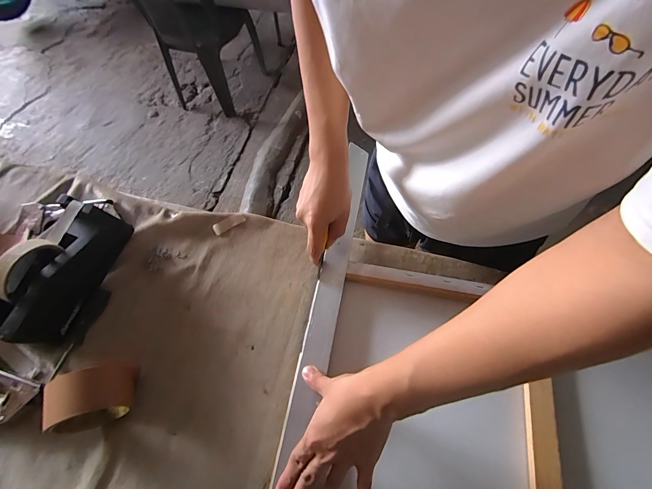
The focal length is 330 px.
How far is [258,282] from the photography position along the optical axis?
1.691 ft

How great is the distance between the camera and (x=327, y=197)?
0.43m

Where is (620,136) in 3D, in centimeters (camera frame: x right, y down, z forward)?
(17.6, -6.5, 19.7)

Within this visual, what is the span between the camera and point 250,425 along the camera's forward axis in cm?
42.1

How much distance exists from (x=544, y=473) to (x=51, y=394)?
1.839 feet

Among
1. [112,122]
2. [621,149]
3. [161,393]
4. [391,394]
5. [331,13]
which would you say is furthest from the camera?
[112,122]

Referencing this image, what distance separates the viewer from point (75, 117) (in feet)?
6.13

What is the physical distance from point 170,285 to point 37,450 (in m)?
0.25

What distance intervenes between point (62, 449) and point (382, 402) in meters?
0.41

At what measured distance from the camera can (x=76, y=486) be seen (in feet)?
1.30

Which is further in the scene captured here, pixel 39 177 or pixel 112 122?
pixel 112 122

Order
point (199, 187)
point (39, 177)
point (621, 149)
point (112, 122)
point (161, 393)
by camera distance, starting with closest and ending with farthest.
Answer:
point (621, 149)
point (161, 393)
point (39, 177)
point (199, 187)
point (112, 122)

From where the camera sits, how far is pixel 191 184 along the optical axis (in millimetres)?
1585

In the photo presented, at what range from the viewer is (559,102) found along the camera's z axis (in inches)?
6.91

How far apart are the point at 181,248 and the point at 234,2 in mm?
1466

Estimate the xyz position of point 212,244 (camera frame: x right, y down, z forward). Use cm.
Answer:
(-18.9, 0.0, 54.8)

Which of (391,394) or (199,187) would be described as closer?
(391,394)

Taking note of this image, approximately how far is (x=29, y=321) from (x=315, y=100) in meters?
0.46

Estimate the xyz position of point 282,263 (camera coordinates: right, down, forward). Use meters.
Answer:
(-0.069, 0.031, 0.527)

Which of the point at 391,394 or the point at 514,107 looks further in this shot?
the point at 391,394

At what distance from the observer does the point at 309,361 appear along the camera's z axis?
17.03 inches

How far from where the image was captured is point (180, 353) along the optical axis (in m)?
0.47

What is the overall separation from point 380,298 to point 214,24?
1.53 m
